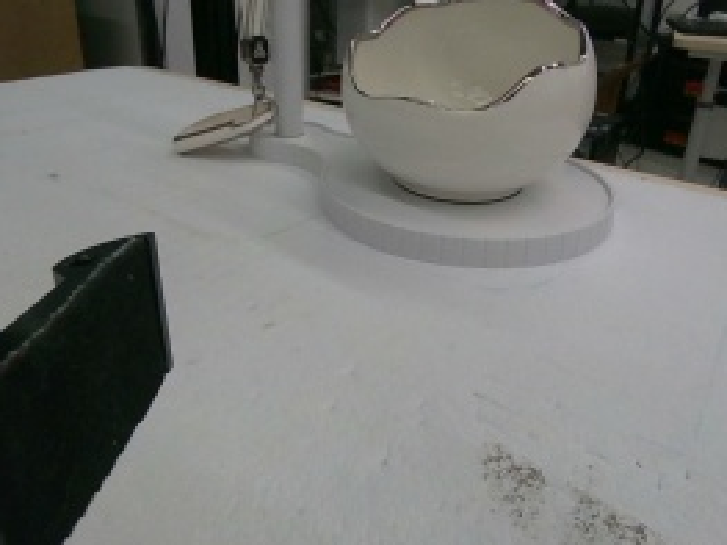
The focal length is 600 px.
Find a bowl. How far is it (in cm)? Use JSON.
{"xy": [468, 109], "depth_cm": 26.9}
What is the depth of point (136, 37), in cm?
229.0
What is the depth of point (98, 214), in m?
0.324
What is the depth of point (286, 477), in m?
0.166
